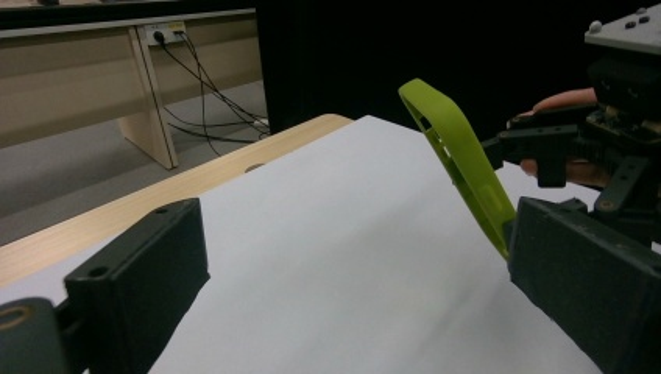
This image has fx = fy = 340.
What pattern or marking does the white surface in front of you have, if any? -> Plain, with faint shadows
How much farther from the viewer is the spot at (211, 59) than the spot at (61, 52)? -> 38.5 cm
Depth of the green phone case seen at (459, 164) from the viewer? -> 16.0 cm
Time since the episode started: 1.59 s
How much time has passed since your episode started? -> 1.59 seconds have passed since the episode started.
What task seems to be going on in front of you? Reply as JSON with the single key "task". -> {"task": "handing over or passing a green case between grippers"}
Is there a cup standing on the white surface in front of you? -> No, there is no cup on the white surface.
